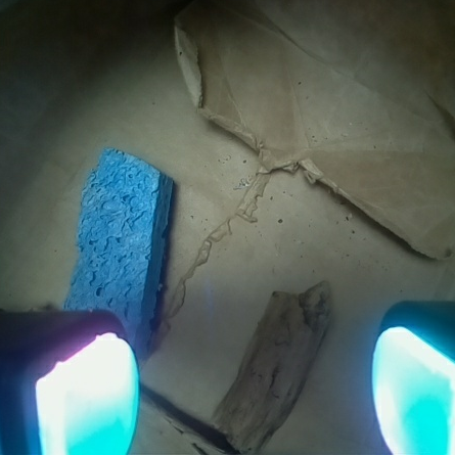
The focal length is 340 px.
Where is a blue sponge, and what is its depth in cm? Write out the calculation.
Pixel: (121, 246)
Opposite edges: (78, 246), (164, 260)
Size in pixels = √((164 - 78)² + (260 - 246)²) = 87 px
Real size ≈ 3.0 cm
Distance = focal length · real size / size in pixels = 340 · 3.0 / 87 = 11.7 cm
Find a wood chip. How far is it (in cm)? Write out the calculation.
Pixel: (274, 368)
Opposite edges: (246, 349), (306, 379)
Size in pixels = √((306 - 246)² + (379 - 349)²) = 67 px
Real size ≈ 2.5 cm
Distance = focal length · real size / size in pixels = 340 · 2.5 / 67 = 12.7 cm
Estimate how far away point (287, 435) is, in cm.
12.6
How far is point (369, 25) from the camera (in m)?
0.133
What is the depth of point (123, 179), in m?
0.120
